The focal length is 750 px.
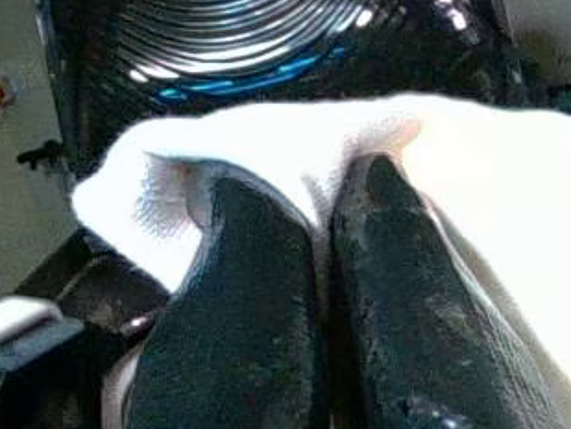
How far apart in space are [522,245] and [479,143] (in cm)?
2.0

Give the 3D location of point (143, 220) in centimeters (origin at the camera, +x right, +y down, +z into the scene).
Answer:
(-2.3, 0.1, 11.8)

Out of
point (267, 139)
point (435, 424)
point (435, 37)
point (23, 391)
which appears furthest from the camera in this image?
point (435, 37)

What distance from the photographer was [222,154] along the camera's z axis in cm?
8.9

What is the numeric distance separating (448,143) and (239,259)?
5.4 cm

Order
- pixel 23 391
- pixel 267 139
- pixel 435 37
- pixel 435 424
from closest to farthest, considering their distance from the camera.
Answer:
pixel 435 424 → pixel 267 139 → pixel 23 391 → pixel 435 37

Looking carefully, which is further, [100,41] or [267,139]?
[100,41]

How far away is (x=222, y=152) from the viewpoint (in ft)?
0.294

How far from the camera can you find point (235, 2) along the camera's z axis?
0.723 m

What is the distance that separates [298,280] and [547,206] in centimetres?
5.5

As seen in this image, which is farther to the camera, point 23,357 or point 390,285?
point 23,357

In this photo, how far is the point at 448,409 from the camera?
5.9 centimetres

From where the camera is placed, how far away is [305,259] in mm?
74

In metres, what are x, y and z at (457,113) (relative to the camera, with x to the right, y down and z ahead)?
(0.027, -0.016, 0.118)

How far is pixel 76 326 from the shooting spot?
181mm

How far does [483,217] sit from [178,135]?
43mm

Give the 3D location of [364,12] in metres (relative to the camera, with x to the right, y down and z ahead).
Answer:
(0.076, -0.194, 0.705)

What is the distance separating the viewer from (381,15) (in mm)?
702

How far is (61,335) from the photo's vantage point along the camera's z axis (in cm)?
17.4

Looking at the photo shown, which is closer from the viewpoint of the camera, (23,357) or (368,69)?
(23,357)

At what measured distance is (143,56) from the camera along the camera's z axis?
0.756 metres

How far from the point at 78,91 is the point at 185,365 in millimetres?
755

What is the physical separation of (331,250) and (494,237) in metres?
0.033
